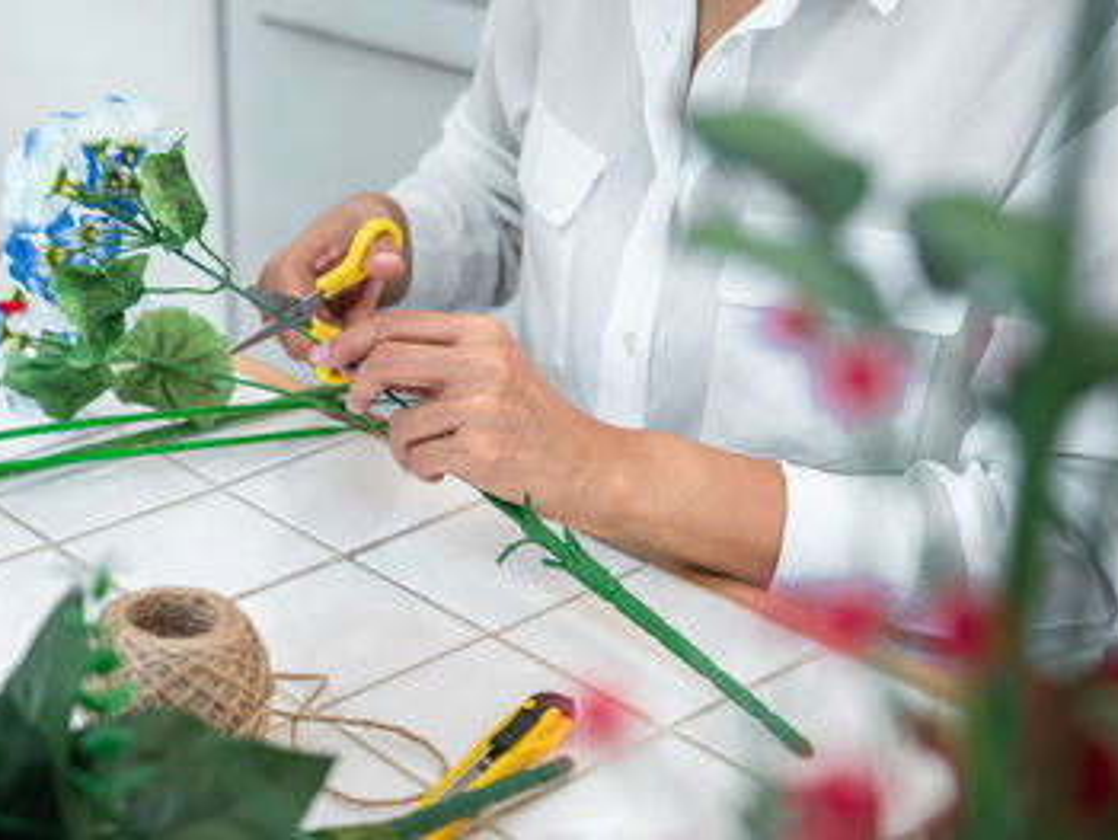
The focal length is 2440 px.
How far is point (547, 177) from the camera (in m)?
1.624
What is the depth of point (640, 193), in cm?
157.5
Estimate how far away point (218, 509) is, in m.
1.378
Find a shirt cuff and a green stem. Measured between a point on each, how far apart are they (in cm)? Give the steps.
Shirt cuff: at (851, 531), depth ≈ 131.0 cm
Green stem: at (14, 471), depth ≈ 139.2 cm
Gap across the image ≈ 46.0 cm
Depth gap = 139.2 - 131.0 = 8.2 cm
Straight-line distance = √(gap across the image² + depth gap²) = √(46.0² + 8.2²) = 46.7 cm
